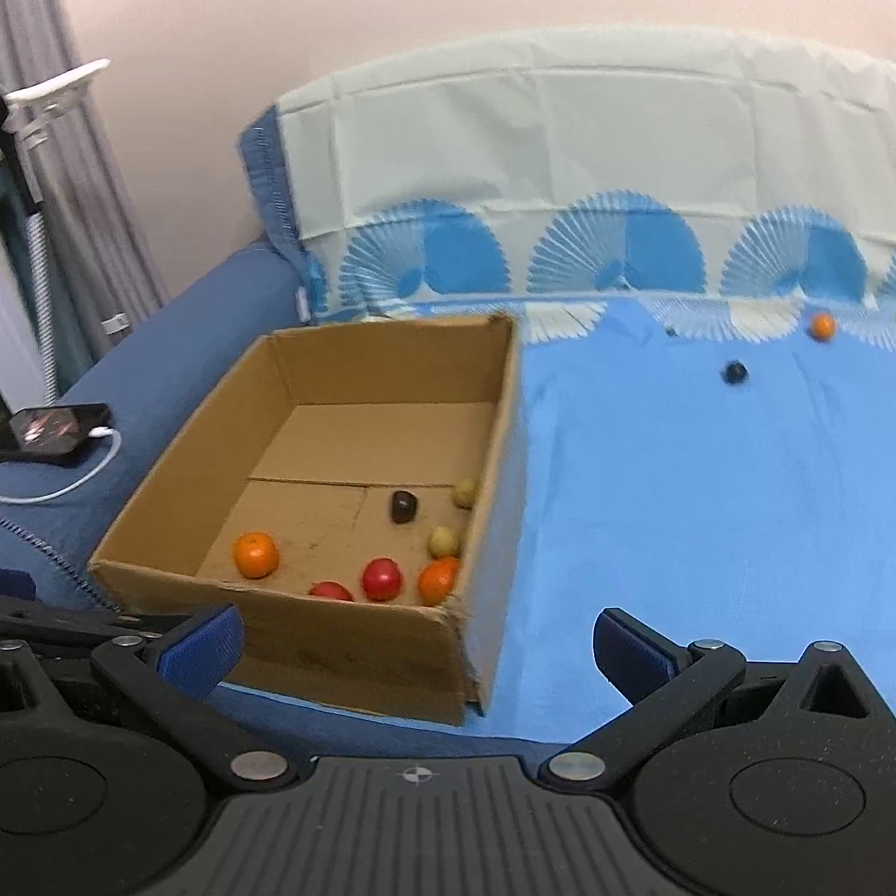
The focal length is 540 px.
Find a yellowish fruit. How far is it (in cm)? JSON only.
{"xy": [442, 542], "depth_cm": 40.5}
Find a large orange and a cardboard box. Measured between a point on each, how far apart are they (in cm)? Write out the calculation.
Large orange: at (253, 552), depth ≈ 42.5 cm
Cardboard box: at (325, 419), depth ≈ 59.7 cm
Gap across the image ≈ 13.2 cm
Depth gap = 59.7 - 42.5 = 17.2 cm
Straight-line distance = √(gap across the image² + depth gap²) = √(13.2² + 17.2²) = 21.7 cm
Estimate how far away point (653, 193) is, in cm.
63.5
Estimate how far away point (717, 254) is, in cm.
65.4
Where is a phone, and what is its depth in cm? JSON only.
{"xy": [37, 435], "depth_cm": 42.8}
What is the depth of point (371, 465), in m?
0.525
